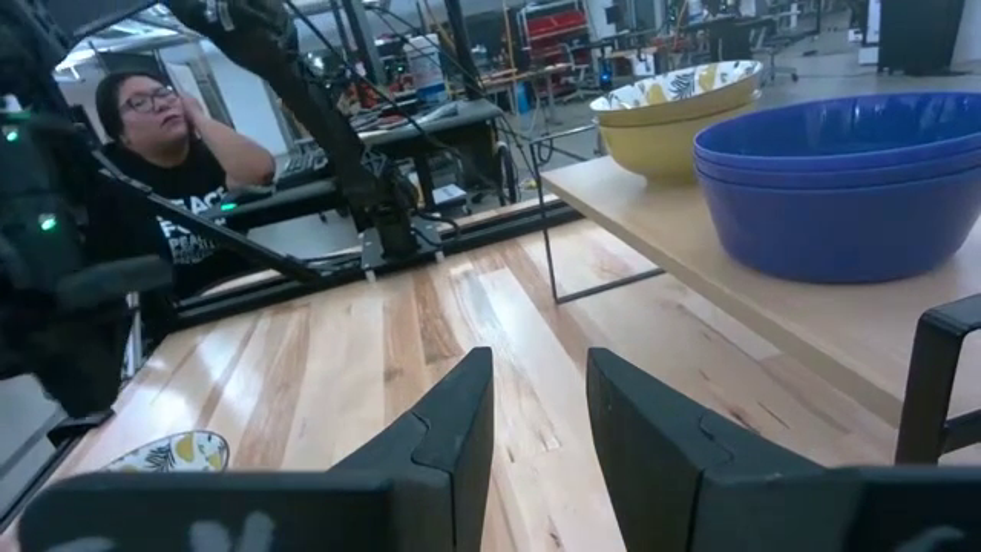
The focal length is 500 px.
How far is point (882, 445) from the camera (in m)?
0.310
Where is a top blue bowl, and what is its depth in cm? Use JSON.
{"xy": [856, 132], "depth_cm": 25.7}
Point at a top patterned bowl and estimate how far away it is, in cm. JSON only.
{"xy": [690, 98], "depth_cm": 31.3}
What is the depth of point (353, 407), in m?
0.468
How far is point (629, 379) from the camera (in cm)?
8.7
